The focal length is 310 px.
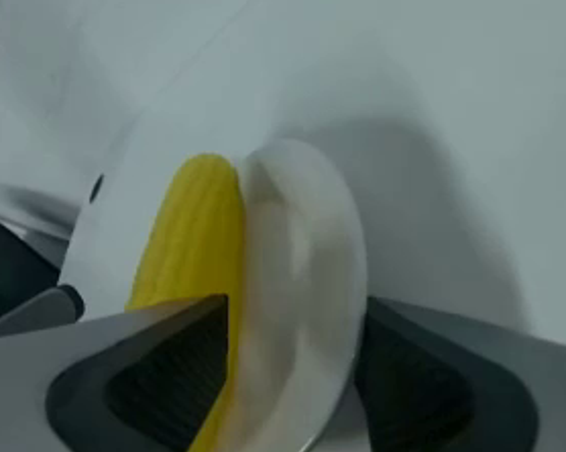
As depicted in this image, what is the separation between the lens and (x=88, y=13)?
34.1 centimetres

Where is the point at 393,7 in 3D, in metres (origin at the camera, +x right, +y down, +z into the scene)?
(0.070, -0.133, 0.153)

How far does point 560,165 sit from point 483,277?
4.6 cm

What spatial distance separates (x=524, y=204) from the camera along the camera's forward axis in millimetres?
87

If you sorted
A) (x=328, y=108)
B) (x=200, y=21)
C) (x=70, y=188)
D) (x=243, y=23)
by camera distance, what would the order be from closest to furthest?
(x=328, y=108)
(x=243, y=23)
(x=200, y=21)
(x=70, y=188)

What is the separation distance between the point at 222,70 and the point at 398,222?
11.14 inches

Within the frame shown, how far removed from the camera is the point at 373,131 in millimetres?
142

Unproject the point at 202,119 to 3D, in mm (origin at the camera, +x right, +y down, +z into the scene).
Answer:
(-85, -109, 301)

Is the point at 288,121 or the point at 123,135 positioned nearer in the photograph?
the point at 288,121

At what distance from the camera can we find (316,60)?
0.192 metres

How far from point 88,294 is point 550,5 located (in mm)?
541

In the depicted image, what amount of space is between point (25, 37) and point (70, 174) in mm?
478

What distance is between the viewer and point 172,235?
0.131m

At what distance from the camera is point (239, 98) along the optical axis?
25.8 cm

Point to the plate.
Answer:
(312,292)

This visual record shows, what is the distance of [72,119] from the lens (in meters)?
0.565

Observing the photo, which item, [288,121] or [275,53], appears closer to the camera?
[288,121]

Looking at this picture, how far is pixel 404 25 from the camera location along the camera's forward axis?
143 millimetres
